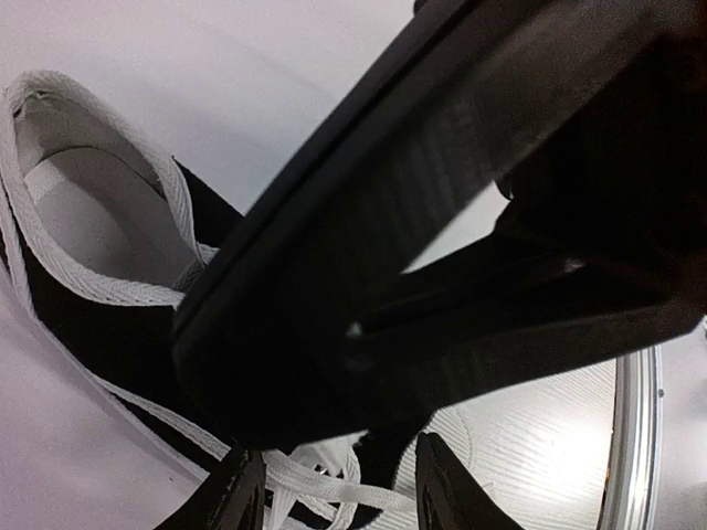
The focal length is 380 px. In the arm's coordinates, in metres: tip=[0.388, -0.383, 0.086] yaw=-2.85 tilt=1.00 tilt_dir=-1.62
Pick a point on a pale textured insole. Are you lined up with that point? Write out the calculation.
Pale textured insole: pixel (102, 212)
Spot straight below the gripper: (266, 444)
Gap right in the image ≈ -0.084 m
Gap up in the image ≈ 0.077 m
Image right, in the arm's axes = (cos(yaw), sin(yaw)) = (cos(-2.85), sin(-2.85)) = (-0.958, -0.287)
Image up, in the arm's axes = (-sin(yaw), cos(yaw)) = (0.287, -0.958)
Move = gap right × image right + gap up × image up = -0.084 × (-0.958, -0.287) + 0.077 × (0.287, -0.958) = (0.103, -0.050) m
Target = tip + move = (0.388, -0.383) + (0.103, -0.050) = (0.491, -0.433) m
Length of the move = √(0.103² + (-0.050)²) = 0.114 m
Lined up (within 0.02 m)? 0.114 ≥ 0.02, so no
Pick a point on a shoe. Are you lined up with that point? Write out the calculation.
Shoe: pixel (104, 253)
Spot straight below the gripper: (266, 444)
Gap right in the image ≈ -0.079 m
Gap up in the image ≈ 0.061 m
Image right, in the arm's axes = (cos(yaw), sin(yaw)) = (cos(-2.85), sin(-2.85)) = (-0.958, -0.287)
Image up, in the arm's axes = (-sin(yaw), cos(yaw)) = (0.287, -0.958)
Move = gap right × image right + gap up × image up = -0.079 × (-0.958, -0.287) + 0.061 × (0.287, -0.958) = (0.093, -0.036) m
Target = tip + move = (0.388, -0.383) + (0.093, -0.036) = (0.481, -0.419) m
Length of the move = √(0.093² + (-0.036)²) = 0.100 m
Lined up (within 0.02 m)? 0.100 ≥ 0.02, so no
